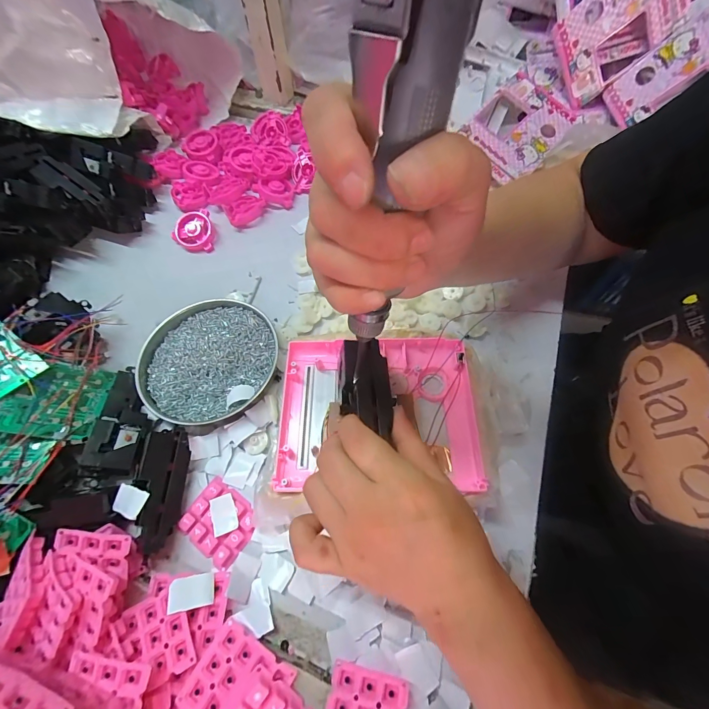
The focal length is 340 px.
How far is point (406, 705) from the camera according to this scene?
0.718 ft

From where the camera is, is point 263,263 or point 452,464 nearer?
point 452,464

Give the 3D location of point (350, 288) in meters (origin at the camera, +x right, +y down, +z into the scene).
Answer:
(-0.002, -0.030, 0.154)

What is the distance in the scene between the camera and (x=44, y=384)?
30.4 centimetres

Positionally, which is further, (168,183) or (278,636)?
(168,183)

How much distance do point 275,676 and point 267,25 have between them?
72.4 centimetres

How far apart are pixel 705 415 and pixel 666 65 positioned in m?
0.523

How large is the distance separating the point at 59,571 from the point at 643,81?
0.805 meters

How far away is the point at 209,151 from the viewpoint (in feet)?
1.609

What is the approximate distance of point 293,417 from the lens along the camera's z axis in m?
0.299

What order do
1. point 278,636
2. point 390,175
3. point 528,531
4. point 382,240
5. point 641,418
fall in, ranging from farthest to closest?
point 528,531
point 278,636
point 641,418
point 382,240
point 390,175

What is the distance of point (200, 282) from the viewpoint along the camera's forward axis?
0.405m

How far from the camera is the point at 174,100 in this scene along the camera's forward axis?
512 mm

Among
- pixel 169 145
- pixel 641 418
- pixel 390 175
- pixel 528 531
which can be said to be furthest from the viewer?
pixel 169 145

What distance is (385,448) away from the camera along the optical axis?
0.201 meters

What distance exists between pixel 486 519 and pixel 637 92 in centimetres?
58.3

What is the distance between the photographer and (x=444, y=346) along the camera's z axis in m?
0.317

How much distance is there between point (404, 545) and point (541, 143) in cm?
51.7

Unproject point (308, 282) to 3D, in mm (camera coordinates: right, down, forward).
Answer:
(-55, -86, 407)

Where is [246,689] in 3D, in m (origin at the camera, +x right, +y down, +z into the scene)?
(-0.068, 0.211, 0.213)

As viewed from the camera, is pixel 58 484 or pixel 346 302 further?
pixel 58 484

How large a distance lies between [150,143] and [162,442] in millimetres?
461

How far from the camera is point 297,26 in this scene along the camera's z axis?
0.482 meters
